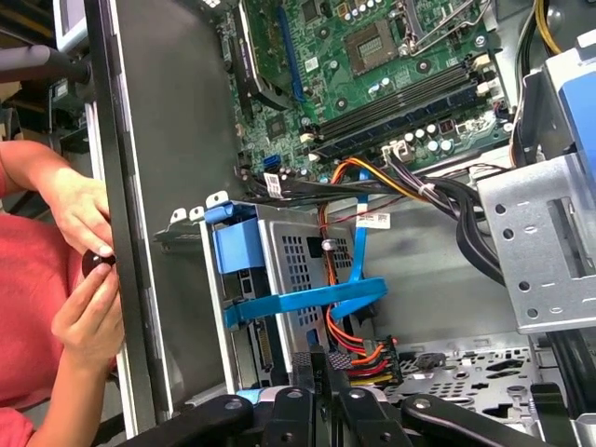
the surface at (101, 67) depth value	26 cm.
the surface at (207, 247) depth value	23 cm.
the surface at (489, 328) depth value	29 cm.
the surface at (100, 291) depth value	45 cm.
